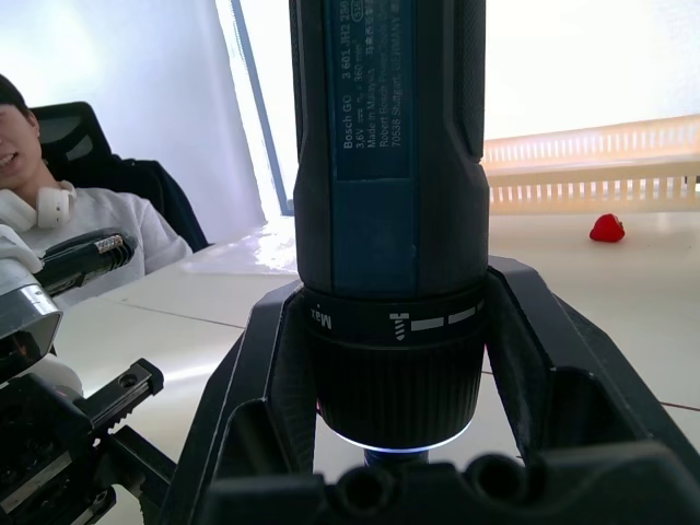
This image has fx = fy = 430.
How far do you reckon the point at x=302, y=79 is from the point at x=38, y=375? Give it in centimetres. About 14.3cm, straight-line.
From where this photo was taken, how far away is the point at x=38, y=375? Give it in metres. Roughly 0.145m.
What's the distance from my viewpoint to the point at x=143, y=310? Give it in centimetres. 51.5cm, roughly.
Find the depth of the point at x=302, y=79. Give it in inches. The depth is 2.8in.
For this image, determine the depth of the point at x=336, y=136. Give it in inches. 2.7in, roughly.
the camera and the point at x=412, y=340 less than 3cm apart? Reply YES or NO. NO
